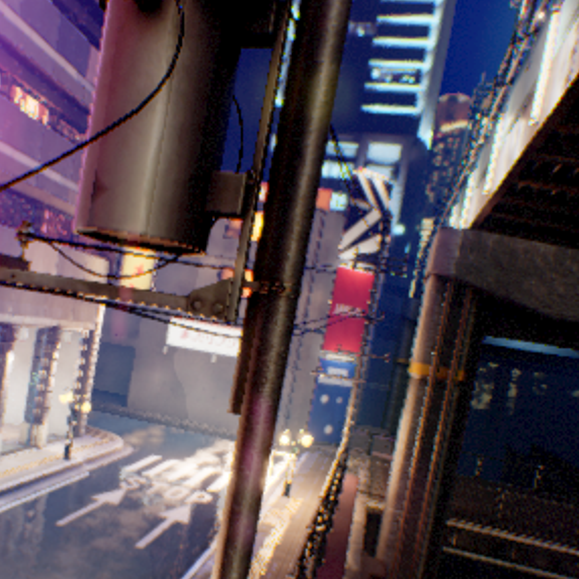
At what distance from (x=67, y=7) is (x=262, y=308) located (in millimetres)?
21277

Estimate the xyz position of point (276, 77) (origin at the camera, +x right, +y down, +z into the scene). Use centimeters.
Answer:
(-11, -113, 374)

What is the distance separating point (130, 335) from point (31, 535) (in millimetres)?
21569

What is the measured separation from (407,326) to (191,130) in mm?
44260

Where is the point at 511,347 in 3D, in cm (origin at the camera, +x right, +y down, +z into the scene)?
(1405, 412, 4540)

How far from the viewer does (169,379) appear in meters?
33.7

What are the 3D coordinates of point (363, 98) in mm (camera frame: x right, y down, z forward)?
(5959, -16734, 62698)

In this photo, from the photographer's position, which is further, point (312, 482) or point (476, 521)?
point (312, 482)

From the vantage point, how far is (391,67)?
206 feet

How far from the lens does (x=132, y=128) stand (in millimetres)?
3443

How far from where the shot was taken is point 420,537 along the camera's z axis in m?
20.2

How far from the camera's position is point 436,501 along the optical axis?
2065cm

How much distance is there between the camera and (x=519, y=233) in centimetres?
2035

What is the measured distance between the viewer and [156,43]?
348cm

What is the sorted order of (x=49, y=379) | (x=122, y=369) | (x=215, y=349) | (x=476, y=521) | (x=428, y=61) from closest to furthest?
(x=49, y=379) < (x=476, y=521) < (x=215, y=349) < (x=122, y=369) < (x=428, y=61)

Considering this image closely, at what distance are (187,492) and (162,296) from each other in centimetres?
1750

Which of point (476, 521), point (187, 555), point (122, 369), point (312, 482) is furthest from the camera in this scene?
point (122, 369)

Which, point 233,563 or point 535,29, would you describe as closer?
point 233,563

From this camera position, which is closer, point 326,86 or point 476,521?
point 326,86

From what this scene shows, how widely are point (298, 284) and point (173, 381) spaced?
102 feet

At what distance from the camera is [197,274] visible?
34121 mm

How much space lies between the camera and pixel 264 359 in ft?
11.6

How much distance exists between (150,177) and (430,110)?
61.4 metres
